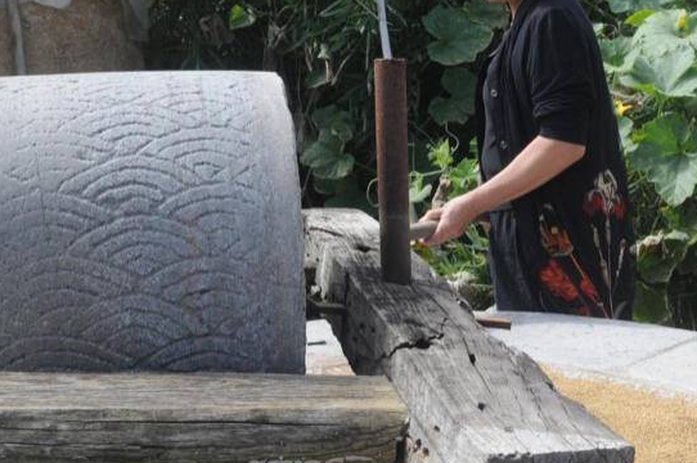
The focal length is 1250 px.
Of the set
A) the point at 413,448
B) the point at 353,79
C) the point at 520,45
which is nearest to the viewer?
the point at 413,448

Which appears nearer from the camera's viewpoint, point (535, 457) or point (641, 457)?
point (535, 457)

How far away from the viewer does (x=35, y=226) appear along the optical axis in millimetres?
1731

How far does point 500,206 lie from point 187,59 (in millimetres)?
3233

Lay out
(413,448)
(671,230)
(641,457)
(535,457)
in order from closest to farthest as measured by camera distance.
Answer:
(535,457), (413,448), (641,457), (671,230)

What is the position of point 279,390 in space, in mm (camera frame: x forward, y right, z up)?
(1609, -88, -203)

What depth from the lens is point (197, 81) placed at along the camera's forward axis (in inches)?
76.2

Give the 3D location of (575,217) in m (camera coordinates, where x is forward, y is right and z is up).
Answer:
(2.92, 0.54, 0.03)

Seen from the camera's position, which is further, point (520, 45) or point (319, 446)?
point (520, 45)

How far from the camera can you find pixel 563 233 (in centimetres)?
295

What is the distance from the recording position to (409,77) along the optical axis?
553cm

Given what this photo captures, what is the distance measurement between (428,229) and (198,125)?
37.8 inches

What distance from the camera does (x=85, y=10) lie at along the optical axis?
228 inches

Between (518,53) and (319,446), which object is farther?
(518,53)

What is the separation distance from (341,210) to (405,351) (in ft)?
4.20

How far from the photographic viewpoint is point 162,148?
5.88ft

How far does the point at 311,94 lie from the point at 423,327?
153 inches

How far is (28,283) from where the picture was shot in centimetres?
173

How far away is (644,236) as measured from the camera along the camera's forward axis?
4580mm

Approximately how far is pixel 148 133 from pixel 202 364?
34cm

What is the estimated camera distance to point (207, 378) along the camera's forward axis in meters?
1.66

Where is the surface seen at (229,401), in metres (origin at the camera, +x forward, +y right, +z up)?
(1.56, -0.15, -0.21)

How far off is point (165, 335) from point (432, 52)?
3736 mm
